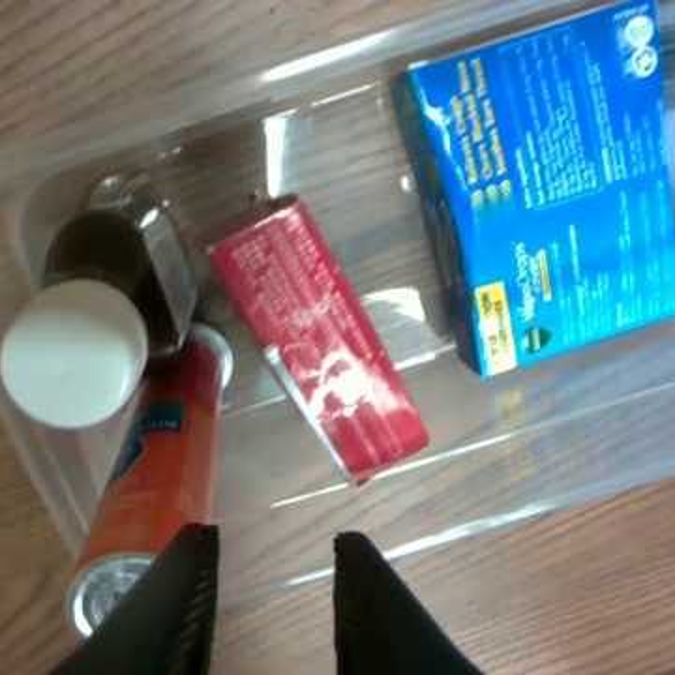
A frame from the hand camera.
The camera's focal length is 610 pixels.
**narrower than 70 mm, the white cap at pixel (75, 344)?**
yes

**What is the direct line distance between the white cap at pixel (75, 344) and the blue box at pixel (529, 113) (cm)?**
They're about 16.2 cm apart.

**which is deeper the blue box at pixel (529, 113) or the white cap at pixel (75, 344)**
The blue box is the more distant one.

